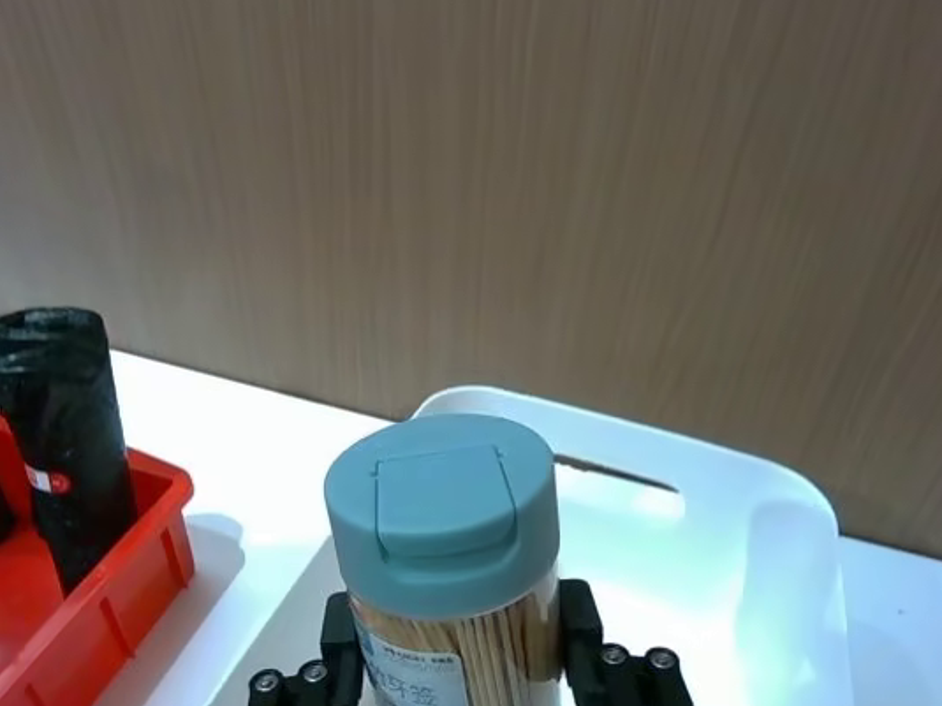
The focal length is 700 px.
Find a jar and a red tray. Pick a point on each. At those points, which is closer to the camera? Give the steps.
Jar: at (441, 500), depth ≈ 12.8 cm
Red tray: at (2, 615), depth ≈ 37.1 cm
Comparison: 12.8 < 37.1
Closer to the camera: jar
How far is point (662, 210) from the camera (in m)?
0.365
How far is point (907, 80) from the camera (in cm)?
29.6
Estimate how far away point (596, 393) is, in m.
0.449
